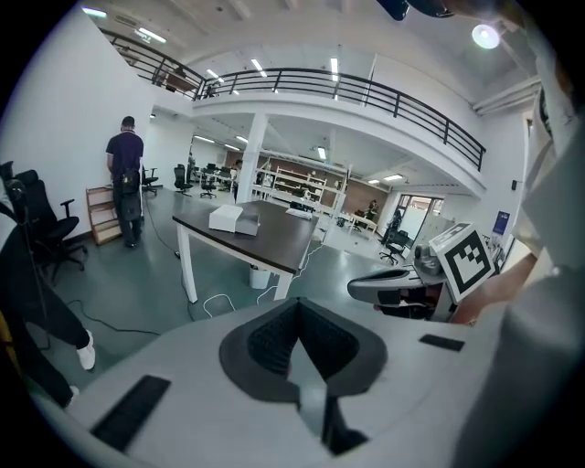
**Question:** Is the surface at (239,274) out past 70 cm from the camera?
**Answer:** Yes

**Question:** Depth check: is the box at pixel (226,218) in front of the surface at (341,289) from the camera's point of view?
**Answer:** Yes

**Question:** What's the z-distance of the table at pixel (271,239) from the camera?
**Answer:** That's 78.4 cm.

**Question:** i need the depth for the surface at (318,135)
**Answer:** Around 374.3 cm.

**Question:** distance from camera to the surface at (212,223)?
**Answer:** It's about 68.0 cm away.

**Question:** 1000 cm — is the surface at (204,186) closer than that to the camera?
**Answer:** Yes

